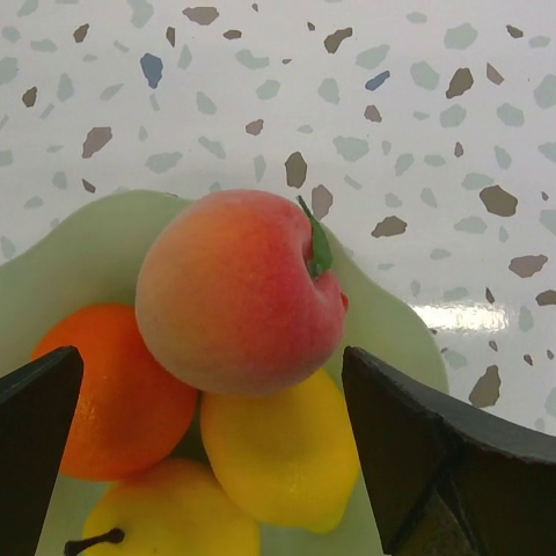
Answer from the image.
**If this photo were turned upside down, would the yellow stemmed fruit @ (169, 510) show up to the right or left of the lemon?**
right

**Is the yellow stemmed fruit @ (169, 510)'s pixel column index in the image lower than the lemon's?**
yes

